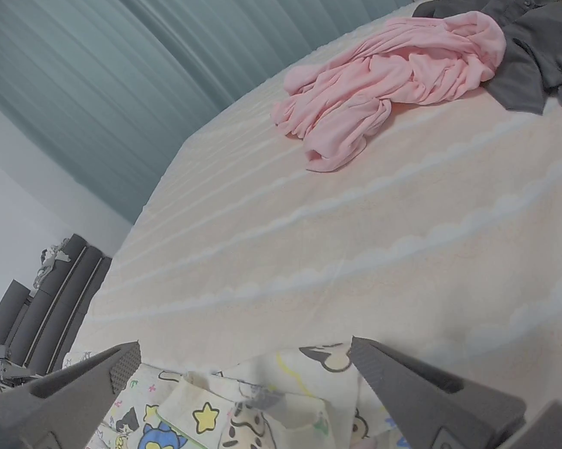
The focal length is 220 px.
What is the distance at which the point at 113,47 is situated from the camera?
3.126ft

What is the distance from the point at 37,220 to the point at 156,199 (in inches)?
70.23

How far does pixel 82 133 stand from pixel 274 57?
1609 mm

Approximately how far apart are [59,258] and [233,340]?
2016 millimetres

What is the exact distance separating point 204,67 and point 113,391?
5.131 feet

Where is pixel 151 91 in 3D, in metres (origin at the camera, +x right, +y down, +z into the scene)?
(-0.849, -0.930, 1.228)

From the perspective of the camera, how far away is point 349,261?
0.174 m

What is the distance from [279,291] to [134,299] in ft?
0.947

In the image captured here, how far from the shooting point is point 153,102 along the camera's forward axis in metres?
1.283

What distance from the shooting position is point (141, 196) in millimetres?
1862

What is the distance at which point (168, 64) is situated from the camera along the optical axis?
1.122 metres

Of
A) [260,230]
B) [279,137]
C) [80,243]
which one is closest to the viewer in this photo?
[260,230]

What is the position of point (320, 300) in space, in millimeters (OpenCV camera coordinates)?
(31, 57, 165)

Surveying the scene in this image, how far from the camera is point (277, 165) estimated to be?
0.341 metres

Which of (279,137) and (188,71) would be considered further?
(188,71)

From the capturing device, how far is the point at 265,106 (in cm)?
62.2

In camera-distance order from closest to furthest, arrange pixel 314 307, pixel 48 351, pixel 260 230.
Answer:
pixel 314 307 → pixel 260 230 → pixel 48 351

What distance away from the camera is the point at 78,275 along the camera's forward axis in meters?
1.318

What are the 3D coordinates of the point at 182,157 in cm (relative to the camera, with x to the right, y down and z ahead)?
(-41.9, -29.5, 88.2)

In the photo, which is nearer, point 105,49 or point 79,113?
point 105,49

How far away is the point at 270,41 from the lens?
1.093 metres

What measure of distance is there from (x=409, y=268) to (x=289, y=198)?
0.522 feet

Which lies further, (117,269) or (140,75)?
(140,75)
